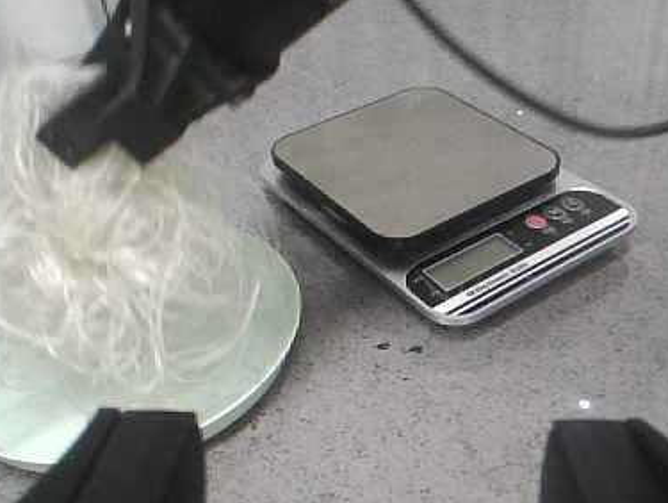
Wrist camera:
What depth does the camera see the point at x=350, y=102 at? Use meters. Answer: The depth is 0.675 meters.
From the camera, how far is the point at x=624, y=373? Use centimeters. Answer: Close to 41.8 centimeters.
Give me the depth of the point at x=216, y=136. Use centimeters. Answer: About 64.6 centimeters.
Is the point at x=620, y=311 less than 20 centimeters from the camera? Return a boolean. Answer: false
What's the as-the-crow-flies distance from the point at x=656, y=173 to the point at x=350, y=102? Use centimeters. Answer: Best guess: 23.8 centimeters.
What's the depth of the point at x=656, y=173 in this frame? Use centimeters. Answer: It's roughly 55.7 centimeters from the lens.
